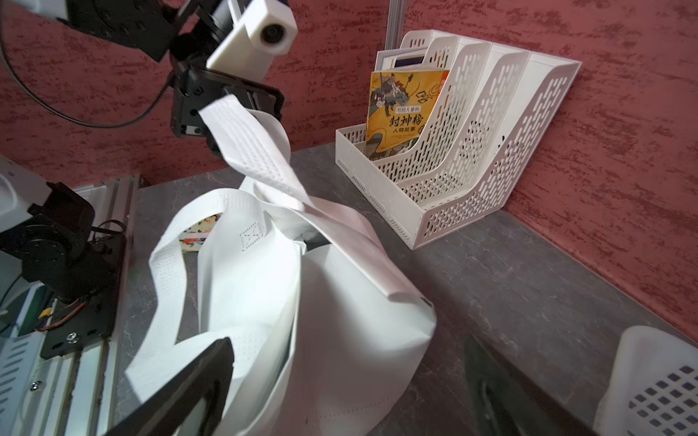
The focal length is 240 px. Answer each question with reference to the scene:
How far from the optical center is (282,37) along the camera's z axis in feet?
0.674

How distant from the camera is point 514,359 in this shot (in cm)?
32.8

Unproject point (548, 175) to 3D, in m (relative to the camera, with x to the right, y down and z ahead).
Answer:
(0.399, -0.069, 0.478)

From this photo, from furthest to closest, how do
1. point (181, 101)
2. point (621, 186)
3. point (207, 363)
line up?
point (621, 186) → point (181, 101) → point (207, 363)

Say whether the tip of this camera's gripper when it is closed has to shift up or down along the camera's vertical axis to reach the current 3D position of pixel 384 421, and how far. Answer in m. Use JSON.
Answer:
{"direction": "down", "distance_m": 0.169}

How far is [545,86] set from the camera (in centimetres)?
35.7

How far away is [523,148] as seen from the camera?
0.431 meters

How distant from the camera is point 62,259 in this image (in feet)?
1.012

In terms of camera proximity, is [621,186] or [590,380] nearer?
[590,380]

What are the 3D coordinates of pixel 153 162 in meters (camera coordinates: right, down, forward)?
(-0.474, -0.117, 0.606)

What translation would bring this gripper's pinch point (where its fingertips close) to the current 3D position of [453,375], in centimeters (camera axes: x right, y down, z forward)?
(13.8, 14.2, 21.6)

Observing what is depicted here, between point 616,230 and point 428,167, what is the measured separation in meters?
0.343

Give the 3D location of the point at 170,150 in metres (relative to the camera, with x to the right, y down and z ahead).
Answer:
(-0.434, -0.145, 0.609)

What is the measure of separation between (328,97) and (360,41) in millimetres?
162

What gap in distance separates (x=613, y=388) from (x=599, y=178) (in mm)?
342

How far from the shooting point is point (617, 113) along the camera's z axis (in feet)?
1.227

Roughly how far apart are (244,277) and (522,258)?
478mm

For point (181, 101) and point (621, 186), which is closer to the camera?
point (181, 101)

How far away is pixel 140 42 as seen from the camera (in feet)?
0.749

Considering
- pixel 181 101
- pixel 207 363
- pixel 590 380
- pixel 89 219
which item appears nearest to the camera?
pixel 207 363

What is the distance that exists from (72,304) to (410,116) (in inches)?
24.77

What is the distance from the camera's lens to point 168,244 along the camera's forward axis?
20.1 centimetres

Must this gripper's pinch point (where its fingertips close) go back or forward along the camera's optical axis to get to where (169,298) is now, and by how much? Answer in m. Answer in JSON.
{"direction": "forward", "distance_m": 0.102}

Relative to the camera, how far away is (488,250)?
0.462m

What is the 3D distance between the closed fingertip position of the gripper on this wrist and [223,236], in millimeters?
164

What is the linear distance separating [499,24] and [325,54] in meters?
0.401
